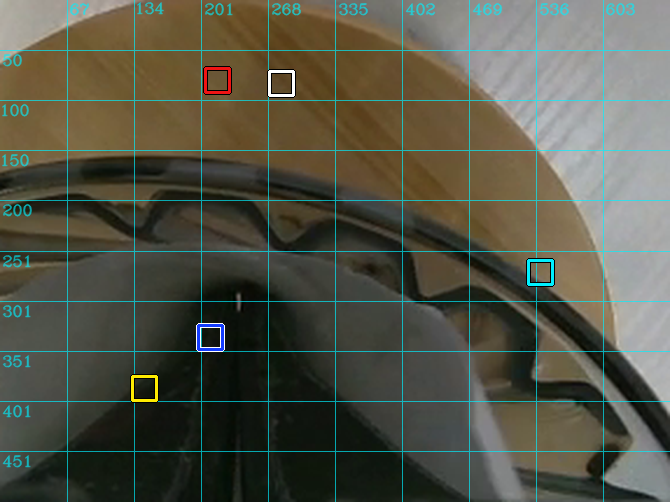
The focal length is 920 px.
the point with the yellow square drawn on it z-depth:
0.096 m
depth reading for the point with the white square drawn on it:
0.128 m
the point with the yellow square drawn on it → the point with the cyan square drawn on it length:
0.068 m
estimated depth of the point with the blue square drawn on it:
0.112 m
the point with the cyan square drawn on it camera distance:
0.140 m
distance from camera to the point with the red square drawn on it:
0.128 m
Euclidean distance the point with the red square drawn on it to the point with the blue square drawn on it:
0.038 m
